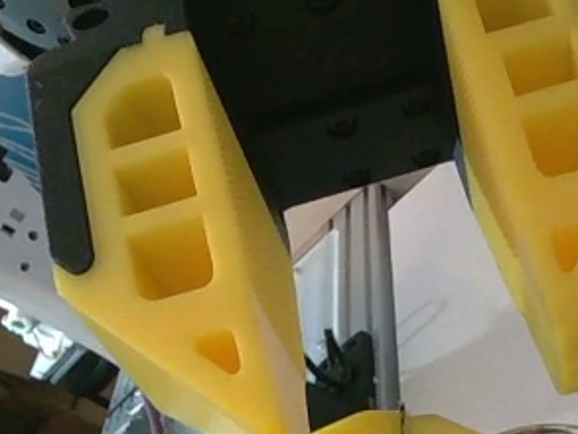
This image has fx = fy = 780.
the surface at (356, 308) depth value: 28.9 inches
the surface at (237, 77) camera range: 6.0 inches
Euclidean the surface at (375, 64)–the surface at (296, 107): 0.7 inches
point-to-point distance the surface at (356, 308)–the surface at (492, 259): 6.9 inches
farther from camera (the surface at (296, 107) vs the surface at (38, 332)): the surface at (38, 332)
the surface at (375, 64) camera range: 6.0 inches
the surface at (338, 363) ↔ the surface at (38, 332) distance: 37.7 inches
